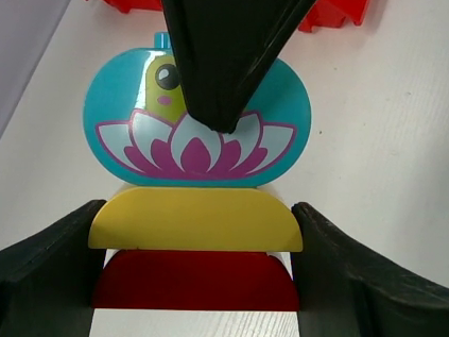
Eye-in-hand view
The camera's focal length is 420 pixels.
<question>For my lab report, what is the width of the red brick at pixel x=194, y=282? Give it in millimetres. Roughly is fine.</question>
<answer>About 17 mm, judging by the image.</answer>
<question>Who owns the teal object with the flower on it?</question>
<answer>The photo can't tell me that.</answer>
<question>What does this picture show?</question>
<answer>It shows a close view of black gripper fingers around yellow and red rounded pieces, with a teal lotus-decorated object beside them on a pale surface.</answer>
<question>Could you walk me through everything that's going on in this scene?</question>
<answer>Black gripper fingers reach in around a yellow piece and a red piece, each with a rounded top, that sit over a pale surface. Just above them is a rounded teal object decorated with a pink and white lotus flower and a little face, partly hidden by a dark pointed shape. Some bright red items peek in at the top edge.</answer>
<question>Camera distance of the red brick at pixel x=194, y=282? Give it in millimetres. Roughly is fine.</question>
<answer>The depth is 120 mm.</answer>
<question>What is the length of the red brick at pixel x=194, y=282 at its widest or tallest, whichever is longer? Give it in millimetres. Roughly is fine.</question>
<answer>close to 56 mm</answer>
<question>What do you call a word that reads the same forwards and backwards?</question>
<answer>A palindrome</answer>
